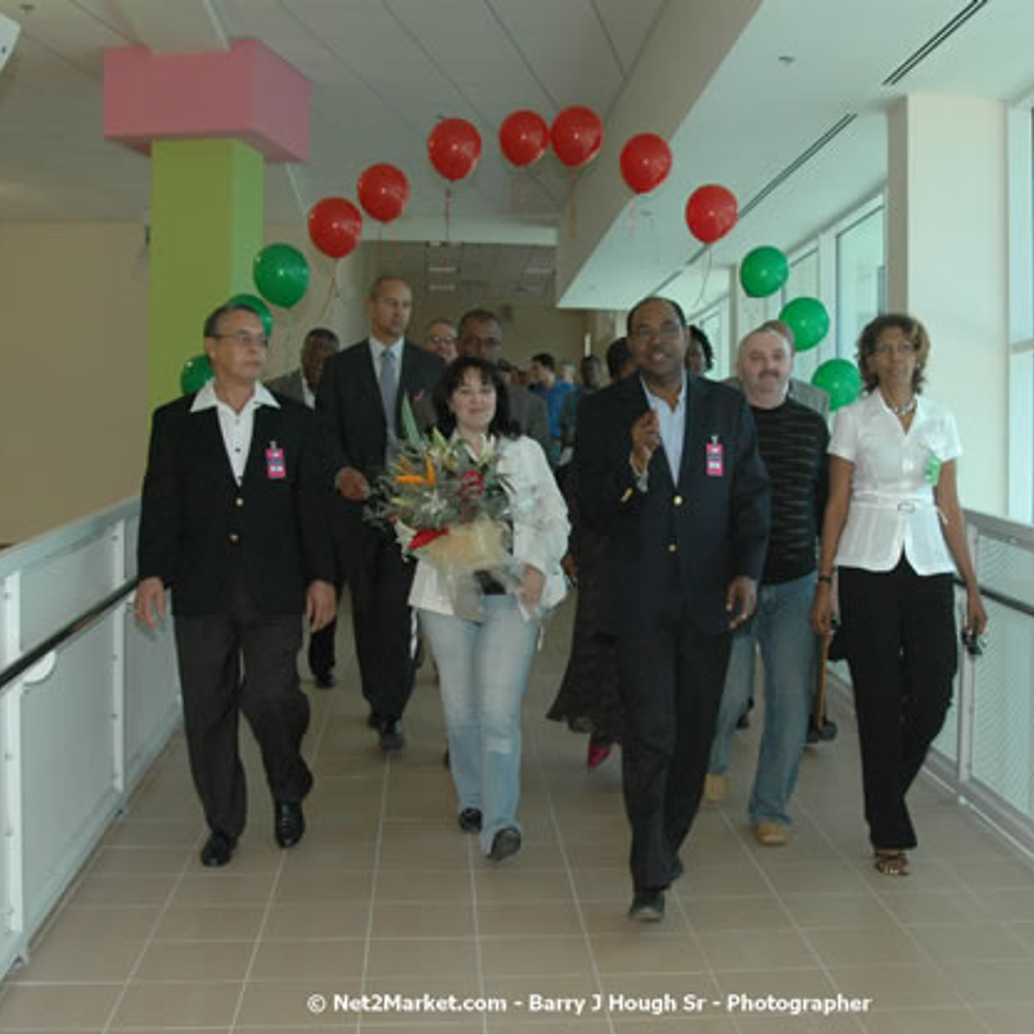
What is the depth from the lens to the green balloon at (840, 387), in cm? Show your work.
Edge pixels: (825, 361), (849, 403)
True size across the view ~ 28.3 cm
Apparent size = sqrt((849 - 825)**2 + (403 - 361)**2) = 48 px
Focal length ~ 1290 px
Distance from the camera = focal length * true size / apparent size = 1290 * 28.3 / 48 = 760.6 cm
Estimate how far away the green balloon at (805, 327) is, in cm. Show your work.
Edge pixels: (795, 297), (818, 345)
True size across the view ~ 32.0 cm
Apparent size = sqrt((818 - 795)**2 + (345 - 297)**2) = 53 px
Distance from the camera = focal length * true size / apparent size = 1290 * 32.0 / 53 = 778.9 cm
